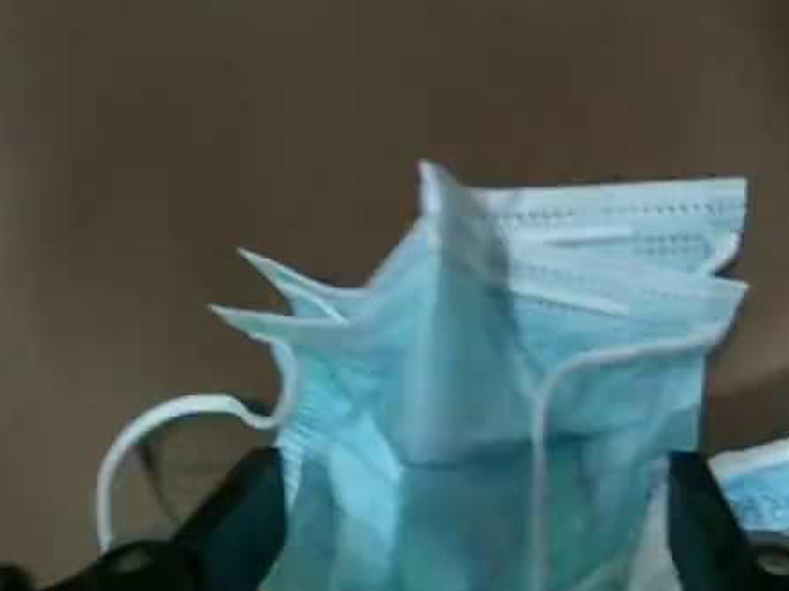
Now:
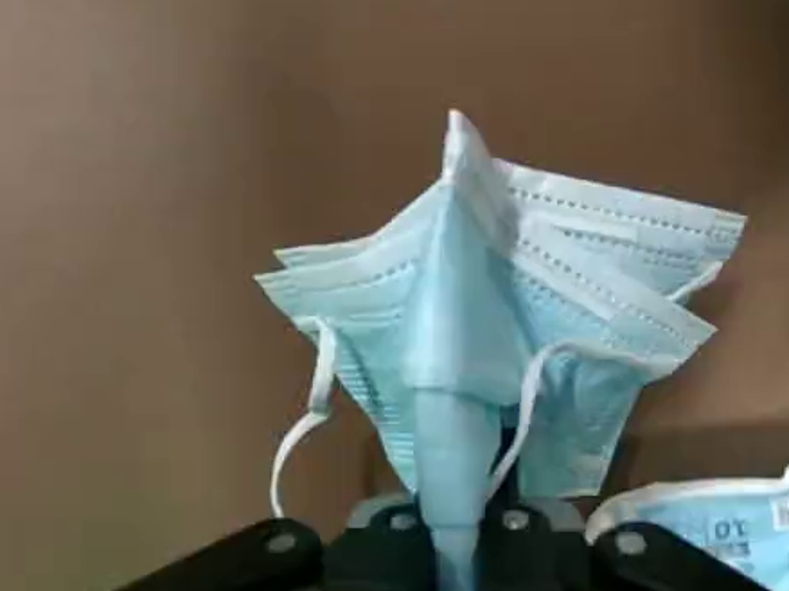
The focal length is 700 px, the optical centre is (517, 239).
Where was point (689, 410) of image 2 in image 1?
[758, 356]
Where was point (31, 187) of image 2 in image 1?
out of view
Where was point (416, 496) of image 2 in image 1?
on the gripper
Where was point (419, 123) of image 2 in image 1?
[356, 8]
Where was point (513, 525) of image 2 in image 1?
on the gripper
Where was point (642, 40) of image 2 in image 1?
out of view
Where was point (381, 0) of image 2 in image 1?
out of view
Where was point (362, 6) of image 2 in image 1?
out of view
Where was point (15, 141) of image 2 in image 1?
out of view
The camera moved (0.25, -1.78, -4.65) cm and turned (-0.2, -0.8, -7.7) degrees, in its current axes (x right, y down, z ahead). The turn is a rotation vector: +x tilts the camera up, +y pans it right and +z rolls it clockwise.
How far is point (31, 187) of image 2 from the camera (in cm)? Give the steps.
In image 1: out of view, so can't triangulate
Depth by eye: about 18.2 cm
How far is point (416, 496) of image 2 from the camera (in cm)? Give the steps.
In image 1: it moves with the camera, so can't triangulate
Depth by eye: about 11.9 cm
